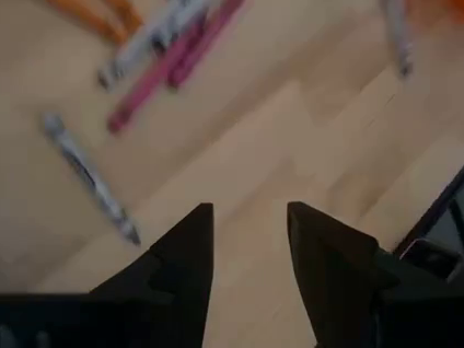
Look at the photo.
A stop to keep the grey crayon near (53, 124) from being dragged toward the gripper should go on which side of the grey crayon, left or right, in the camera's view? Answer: right
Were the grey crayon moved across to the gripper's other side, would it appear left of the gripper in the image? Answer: no
